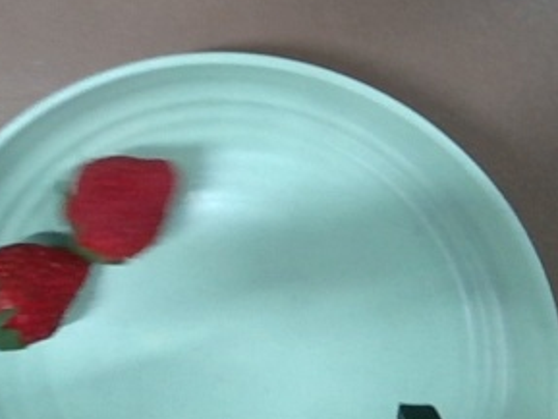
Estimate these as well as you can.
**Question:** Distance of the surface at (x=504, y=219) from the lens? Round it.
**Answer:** Approx. 21 centimetres

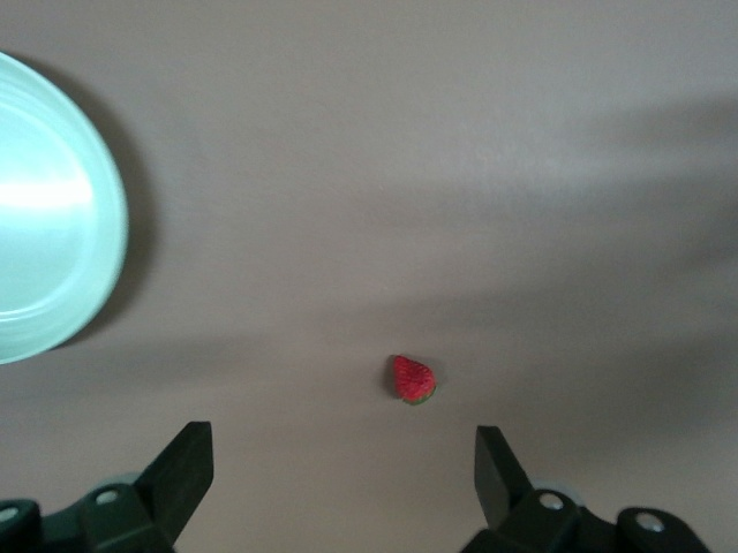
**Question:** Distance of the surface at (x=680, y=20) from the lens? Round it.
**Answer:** Approx. 33 centimetres

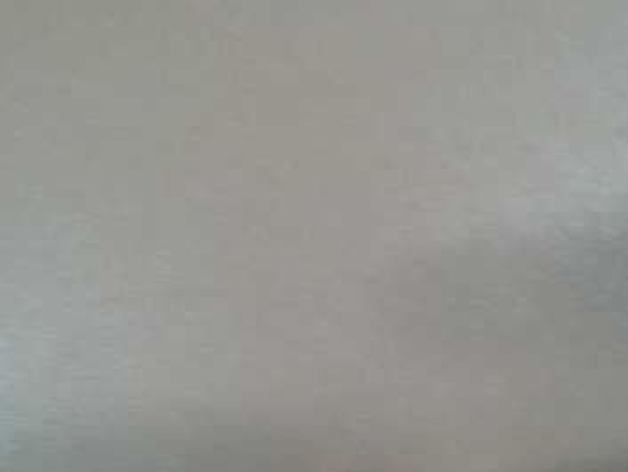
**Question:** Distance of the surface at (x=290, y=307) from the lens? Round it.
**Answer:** Approx. 17 centimetres

